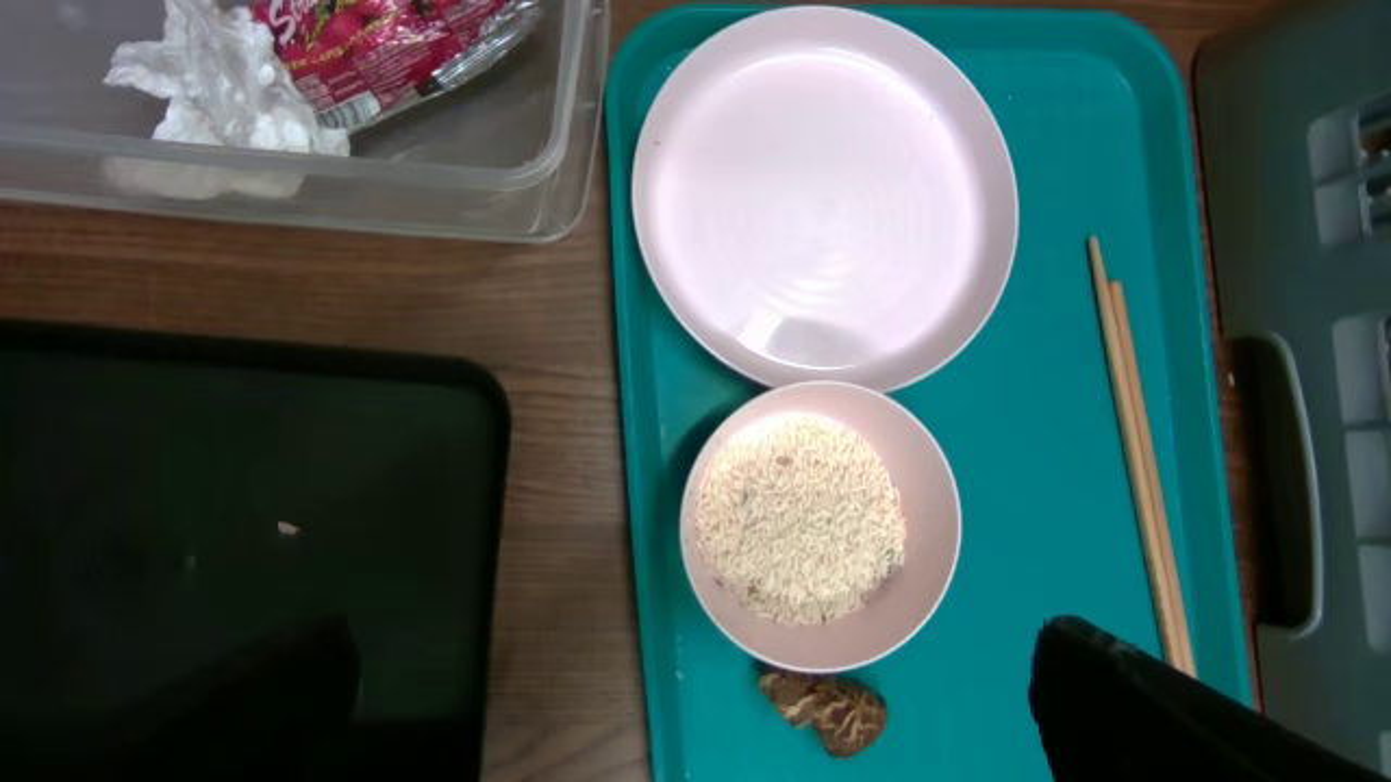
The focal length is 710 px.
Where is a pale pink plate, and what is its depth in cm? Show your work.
Location: (829, 198)
Edge pixels: (633, 189), (1015, 205)
Size in the image = sqrt((1015 - 633)**2 + (205 - 189)**2) = 382 px
Actual size ~ 18.6 cm
Depth = focal length * actual size / size in the image = 710 * 18.6 / 382 = 34.6 cm
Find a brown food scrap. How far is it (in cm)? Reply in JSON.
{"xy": [833, 704], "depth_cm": 30.5}
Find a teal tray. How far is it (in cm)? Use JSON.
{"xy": [1074, 74], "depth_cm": 37.9}
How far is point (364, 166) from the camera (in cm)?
22.1
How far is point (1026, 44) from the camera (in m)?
0.37
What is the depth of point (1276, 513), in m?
0.37
